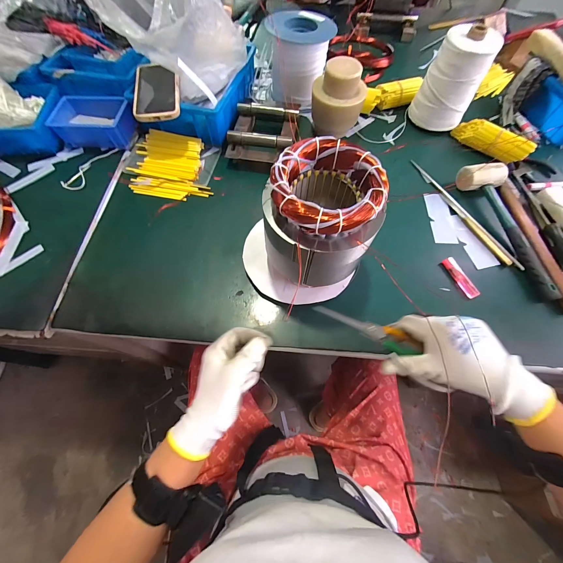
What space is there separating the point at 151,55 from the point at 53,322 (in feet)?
1.871

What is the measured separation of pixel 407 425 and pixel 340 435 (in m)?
0.672

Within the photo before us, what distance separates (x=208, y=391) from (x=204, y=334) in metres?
0.135

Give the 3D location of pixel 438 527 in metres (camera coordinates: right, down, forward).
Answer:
(0.567, 0.890, 0.938)

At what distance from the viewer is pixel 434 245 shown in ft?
1.604

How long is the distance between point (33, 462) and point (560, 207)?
185.5cm

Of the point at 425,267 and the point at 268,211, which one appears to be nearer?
the point at 268,211

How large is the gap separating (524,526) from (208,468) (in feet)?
3.968

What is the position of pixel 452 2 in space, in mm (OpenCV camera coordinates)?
(1214, -1987, 1847)

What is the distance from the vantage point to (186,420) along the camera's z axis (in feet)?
0.978

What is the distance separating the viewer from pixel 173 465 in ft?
0.955

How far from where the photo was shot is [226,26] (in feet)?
1.549

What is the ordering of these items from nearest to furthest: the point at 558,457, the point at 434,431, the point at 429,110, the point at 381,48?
the point at 558,457 → the point at 429,110 → the point at 381,48 → the point at 434,431

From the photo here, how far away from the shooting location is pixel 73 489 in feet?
3.155

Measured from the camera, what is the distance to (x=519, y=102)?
0.615m

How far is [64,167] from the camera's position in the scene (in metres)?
0.538

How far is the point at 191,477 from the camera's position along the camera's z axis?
30.1cm

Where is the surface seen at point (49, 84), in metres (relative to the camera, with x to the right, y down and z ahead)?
(-0.511, -0.432, 0.571)

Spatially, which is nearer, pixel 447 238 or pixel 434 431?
pixel 447 238

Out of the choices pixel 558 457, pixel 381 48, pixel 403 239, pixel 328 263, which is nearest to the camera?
pixel 558 457

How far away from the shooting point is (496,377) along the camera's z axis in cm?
25.8

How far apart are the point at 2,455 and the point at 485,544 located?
1.896 m

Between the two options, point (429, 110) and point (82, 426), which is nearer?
point (429, 110)
